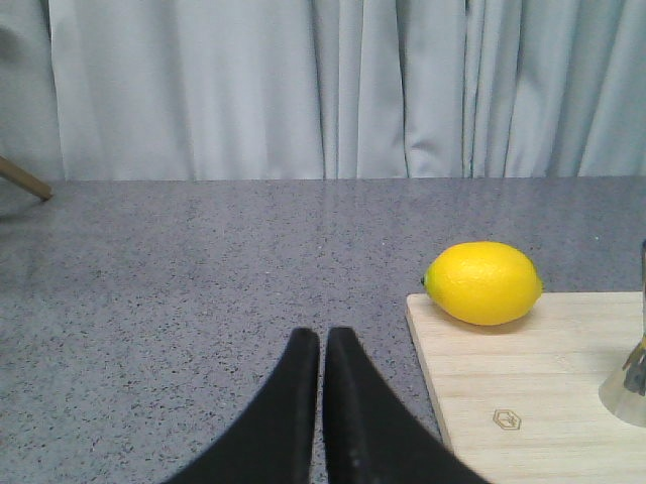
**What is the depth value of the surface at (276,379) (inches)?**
The surface at (276,379) sits about 3.4 in away.

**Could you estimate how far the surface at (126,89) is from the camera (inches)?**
The depth is 25.8 in.

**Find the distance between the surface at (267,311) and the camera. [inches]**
17.8 in, roughly.

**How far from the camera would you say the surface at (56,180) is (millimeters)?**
That's 715 mm.

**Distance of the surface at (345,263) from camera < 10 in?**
nope

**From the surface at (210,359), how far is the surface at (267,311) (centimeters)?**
Roughly 7.4 cm.

